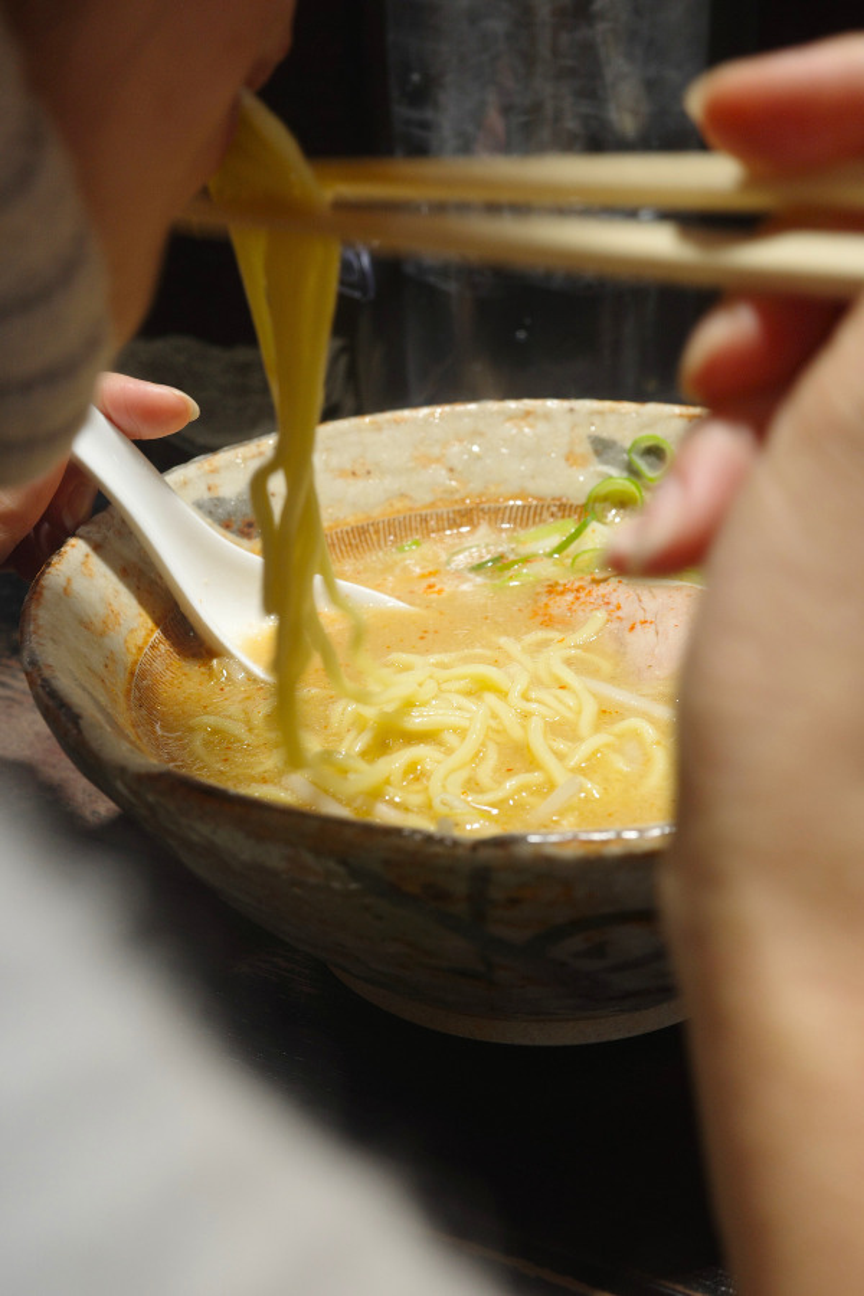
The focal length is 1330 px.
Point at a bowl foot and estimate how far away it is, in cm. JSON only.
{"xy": [517, 1026], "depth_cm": 31.8}
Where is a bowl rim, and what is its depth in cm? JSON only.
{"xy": [274, 807], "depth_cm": 27.0}
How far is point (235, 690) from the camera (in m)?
0.44
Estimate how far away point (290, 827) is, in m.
0.27
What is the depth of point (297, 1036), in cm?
33.2
